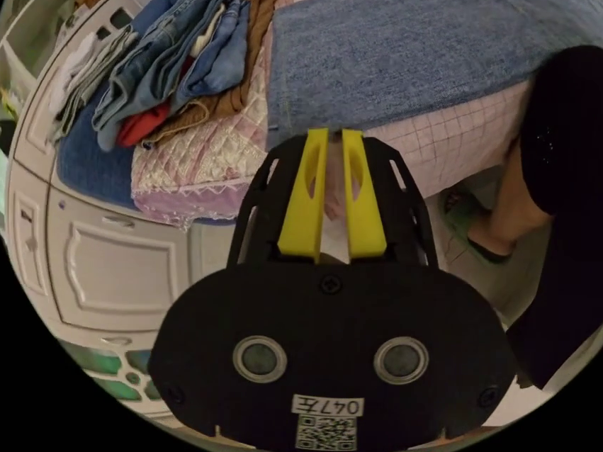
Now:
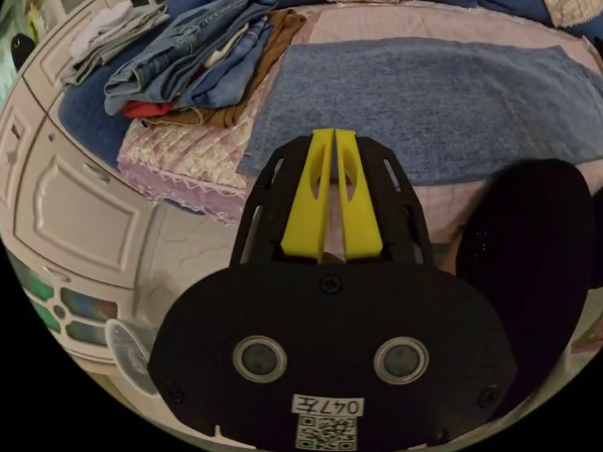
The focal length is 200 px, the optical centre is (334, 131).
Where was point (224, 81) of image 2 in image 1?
[219, 62]
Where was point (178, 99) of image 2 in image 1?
[173, 97]
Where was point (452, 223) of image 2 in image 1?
[507, 137]
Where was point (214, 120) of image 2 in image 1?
[221, 109]
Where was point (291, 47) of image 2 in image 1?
[278, 11]
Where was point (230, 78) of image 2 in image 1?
[224, 57]
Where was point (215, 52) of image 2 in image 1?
[198, 38]
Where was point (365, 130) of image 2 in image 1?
[394, 58]
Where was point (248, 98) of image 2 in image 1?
[250, 74]
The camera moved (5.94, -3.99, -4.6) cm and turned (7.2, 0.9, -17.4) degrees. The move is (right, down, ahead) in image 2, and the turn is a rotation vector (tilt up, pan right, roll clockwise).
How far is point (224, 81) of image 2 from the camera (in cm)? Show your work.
Same point in image 1: (219, 62)
Lens distortion: too large to triangulate
Estimated depth ≈ 38.9 cm
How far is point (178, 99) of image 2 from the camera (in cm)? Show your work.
Same point in image 1: (173, 97)
Lens distortion: too large to triangulate
Estimated depth ≈ 33.5 cm
